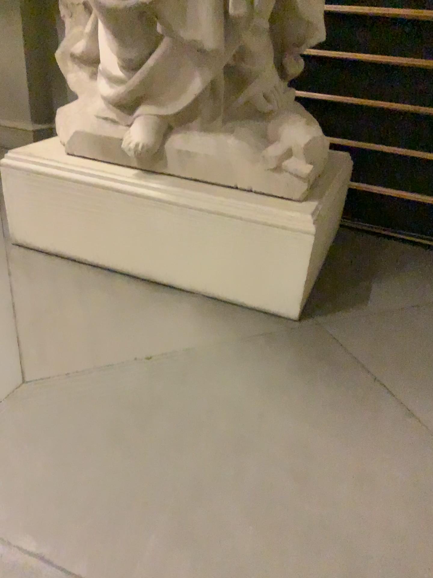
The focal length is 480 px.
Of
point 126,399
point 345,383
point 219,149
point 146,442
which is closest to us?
point 146,442

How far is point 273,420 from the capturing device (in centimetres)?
161

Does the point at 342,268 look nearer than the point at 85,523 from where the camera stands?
No

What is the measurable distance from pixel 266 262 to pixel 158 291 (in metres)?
0.56

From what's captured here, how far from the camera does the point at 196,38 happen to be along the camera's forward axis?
66.2 inches

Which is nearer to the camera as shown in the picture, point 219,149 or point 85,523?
point 85,523

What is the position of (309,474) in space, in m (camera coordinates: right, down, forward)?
(0.28, 0.57, 1.43)

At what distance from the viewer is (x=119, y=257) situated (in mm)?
2383

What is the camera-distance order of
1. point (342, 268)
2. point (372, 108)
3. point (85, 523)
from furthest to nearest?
point (372, 108) → point (342, 268) → point (85, 523)

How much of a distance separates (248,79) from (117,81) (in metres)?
0.61

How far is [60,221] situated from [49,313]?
1.90ft

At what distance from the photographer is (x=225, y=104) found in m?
2.16

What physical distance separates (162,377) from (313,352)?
2.08ft

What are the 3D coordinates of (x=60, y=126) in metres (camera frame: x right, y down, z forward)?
(-0.80, -0.81, 2.47)

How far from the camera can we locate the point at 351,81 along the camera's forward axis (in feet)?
9.90

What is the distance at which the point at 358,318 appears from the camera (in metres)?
2.23

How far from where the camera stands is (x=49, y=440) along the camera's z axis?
1467mm

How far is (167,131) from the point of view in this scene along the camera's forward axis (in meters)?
2.17

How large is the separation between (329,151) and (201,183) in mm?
905

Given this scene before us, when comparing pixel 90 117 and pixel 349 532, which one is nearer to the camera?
pixel 349 532

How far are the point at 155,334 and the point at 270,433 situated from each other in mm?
664

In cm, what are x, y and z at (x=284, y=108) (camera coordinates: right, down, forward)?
(31, -80, 219)

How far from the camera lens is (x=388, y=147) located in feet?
9.95
